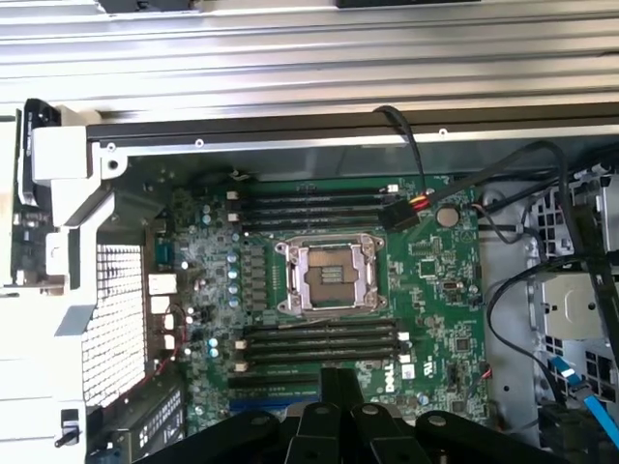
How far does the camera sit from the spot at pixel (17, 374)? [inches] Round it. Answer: 15 in
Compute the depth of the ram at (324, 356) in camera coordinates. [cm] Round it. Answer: 36 cm
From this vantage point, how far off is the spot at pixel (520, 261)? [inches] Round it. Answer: 15 in
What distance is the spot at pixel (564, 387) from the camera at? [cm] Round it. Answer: 34 cm
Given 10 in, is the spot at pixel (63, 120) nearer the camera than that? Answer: no
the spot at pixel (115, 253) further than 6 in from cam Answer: yes
